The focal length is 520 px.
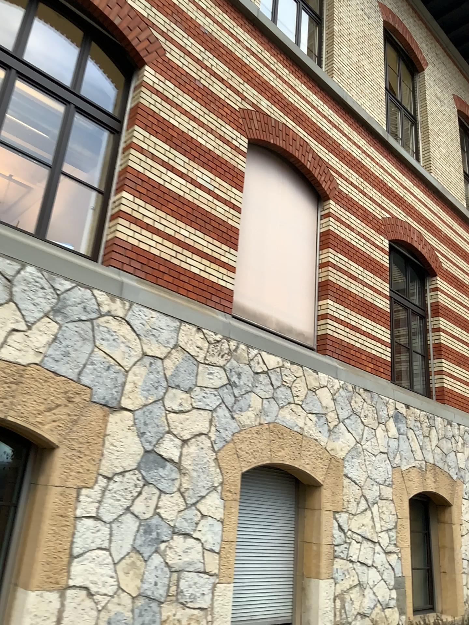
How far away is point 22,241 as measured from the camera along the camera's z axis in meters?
4.11

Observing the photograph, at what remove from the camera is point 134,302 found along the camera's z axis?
4.64 m

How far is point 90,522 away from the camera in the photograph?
3932 millimetres

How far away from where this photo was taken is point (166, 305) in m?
4.91

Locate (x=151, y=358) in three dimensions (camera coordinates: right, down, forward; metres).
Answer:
(-0.73, 0.47, 4.64)

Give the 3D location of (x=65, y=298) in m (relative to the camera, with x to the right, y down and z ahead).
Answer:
(-1.35, -0.06, 4.17)

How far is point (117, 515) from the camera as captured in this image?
4098mm

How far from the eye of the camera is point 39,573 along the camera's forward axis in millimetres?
3600

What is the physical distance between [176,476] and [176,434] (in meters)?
0.35

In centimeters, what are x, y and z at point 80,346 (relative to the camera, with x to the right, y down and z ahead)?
(-123, 33, 418)

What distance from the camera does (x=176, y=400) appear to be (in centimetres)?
473

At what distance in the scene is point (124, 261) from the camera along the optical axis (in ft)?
16.3

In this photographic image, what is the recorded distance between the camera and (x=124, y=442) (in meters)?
4.27

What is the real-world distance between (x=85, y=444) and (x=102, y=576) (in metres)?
0.98
